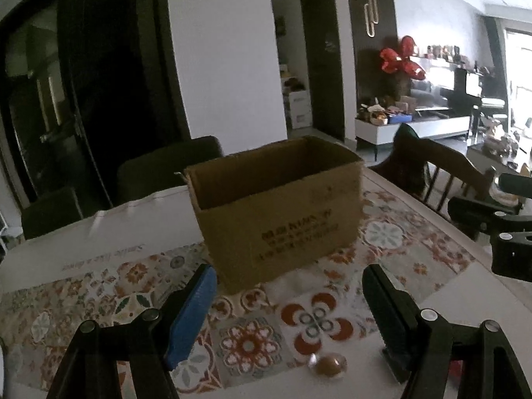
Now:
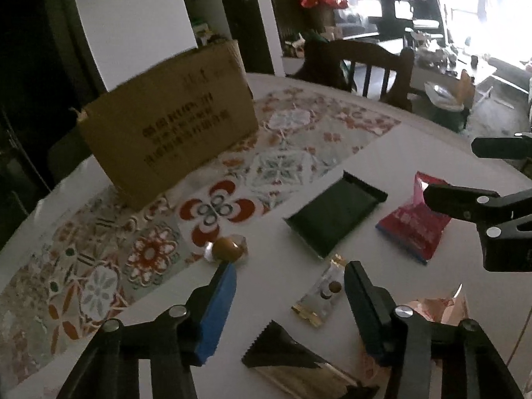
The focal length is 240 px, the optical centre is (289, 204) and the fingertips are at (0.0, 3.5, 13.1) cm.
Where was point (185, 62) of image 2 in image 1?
[317, 178]
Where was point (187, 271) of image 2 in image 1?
[288, 374]
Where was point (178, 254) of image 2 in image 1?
[281, 356]
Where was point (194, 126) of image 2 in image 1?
[307, 235]
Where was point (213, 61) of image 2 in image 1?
[341, 180]
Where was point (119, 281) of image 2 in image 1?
[212, 360]
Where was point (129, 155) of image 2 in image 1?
[243, 252]
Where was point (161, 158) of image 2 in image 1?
[270, 257]
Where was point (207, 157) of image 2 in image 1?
[308, 260]
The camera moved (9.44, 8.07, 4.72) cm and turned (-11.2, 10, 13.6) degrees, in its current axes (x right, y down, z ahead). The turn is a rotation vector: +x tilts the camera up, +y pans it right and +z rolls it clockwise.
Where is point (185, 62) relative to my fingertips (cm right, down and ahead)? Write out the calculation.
In image 1: (317, 178)
Lens distortion: too large to triangulate
Estimated depth ≈ 22.9 cm
Right of the camera ≈ -12.4 cm
Down from the camera ≈ -16.9 cm
From the fingertips = (right, down, depth) - fingertips = (-12.4, -16.9, 22.9) - (0.0, 3.5, 13.1) = (-12.4, -20.4, 9.8) cm
Between the fingers? no
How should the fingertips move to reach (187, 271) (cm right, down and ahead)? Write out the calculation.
In image 1: (288, 374)
Lens distortion: too large to triangulate
Estimated depth ≈ 20.6 cm
Right of the camera ≈ -9.6 cm
Down from the camera ≈ 6.3 cm
From the fingertips = (right, down, depth) - fingertips = (-9.6, 6.3, 20.6) - (0.0, 3.5, 13.1) = (-9.6, 2.8, 7.5) cm
Between the fingers? no
